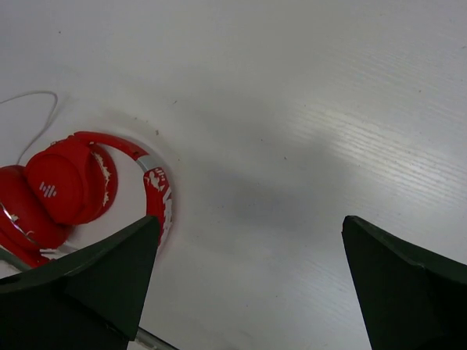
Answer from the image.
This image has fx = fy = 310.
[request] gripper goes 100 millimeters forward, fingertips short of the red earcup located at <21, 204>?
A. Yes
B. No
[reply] B
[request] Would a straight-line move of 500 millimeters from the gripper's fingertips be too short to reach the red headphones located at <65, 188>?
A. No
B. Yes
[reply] A
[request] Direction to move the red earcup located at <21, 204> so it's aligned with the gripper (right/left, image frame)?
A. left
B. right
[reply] B
